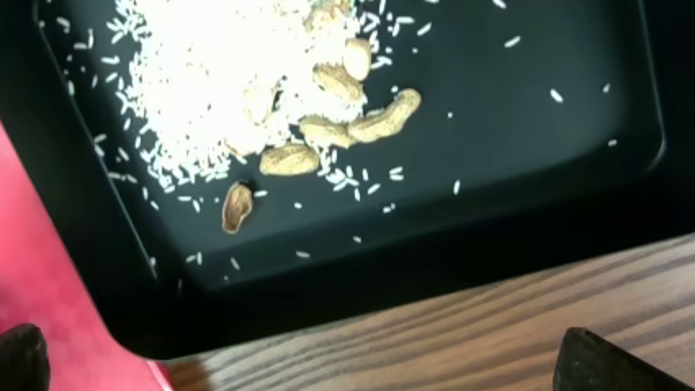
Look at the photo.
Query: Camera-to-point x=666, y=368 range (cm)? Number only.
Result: 28.1
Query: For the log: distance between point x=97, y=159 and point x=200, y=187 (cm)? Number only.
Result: 5.2
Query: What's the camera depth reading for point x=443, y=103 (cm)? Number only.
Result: 23.2
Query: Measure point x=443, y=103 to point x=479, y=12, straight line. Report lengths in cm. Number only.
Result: 4.0
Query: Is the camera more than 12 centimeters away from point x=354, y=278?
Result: yes
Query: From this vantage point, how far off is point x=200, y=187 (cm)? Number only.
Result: 24.9
